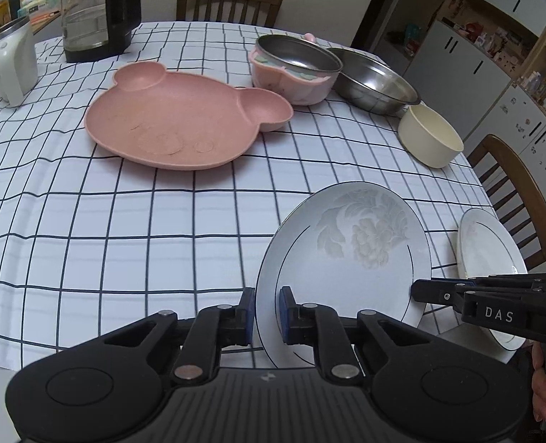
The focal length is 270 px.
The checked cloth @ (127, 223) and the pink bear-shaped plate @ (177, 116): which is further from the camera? the pink bear-shaped plate
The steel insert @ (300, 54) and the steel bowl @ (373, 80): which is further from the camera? the steel bowl
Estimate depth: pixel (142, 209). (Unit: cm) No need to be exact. Maybe 22 centimeters.
